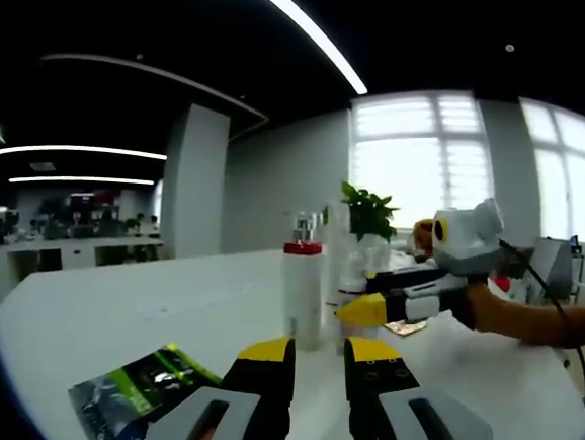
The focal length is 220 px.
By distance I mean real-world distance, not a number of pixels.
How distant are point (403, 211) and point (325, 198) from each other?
0.968 m

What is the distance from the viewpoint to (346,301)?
0.684 feet

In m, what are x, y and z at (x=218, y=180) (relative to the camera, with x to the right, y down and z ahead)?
(-1.022, -0.543, 2.793)

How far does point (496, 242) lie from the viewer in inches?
5.28

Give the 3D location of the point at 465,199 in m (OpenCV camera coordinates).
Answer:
(1.774, -0.266, 1.697)

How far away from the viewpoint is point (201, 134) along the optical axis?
2570 mm

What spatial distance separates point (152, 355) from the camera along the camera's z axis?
168mm

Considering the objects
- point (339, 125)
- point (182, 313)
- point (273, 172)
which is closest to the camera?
point (182, 313)

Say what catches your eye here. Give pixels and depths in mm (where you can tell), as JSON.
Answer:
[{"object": "green-and-silver sachet", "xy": [142, 389]}, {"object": "red collar", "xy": [304, 248], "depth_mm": 234}, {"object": "table", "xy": [101, 308]}]

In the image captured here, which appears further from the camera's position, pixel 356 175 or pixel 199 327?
pixel 356 175

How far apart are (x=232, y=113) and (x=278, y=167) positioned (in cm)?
118.0

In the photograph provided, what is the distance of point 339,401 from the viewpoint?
0.430 ft

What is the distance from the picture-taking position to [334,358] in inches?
8.04

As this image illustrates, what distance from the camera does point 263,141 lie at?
3381mm

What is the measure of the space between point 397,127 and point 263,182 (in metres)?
2.069

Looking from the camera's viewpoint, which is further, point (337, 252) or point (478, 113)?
point (478, 113)

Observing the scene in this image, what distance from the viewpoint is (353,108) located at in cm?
251.6

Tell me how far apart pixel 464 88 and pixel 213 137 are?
3.372 meters
